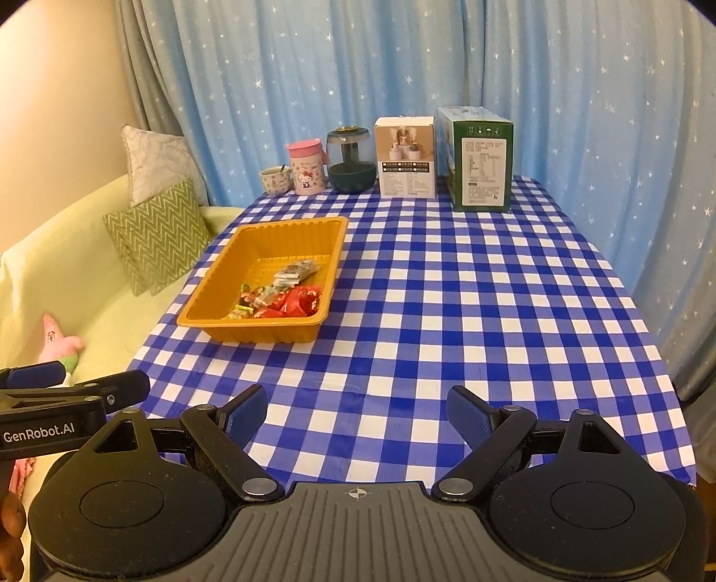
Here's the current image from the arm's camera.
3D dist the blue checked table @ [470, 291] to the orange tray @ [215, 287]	39.4 cm
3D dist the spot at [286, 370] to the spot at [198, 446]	35.3 cm
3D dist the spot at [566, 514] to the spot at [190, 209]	150.8 cm
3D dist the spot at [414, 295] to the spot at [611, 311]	32.1 cm
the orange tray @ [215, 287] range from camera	49.4 cm
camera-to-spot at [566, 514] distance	4.3 cm
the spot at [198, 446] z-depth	7.0 cm
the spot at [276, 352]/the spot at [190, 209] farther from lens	the spot at [190, 209]
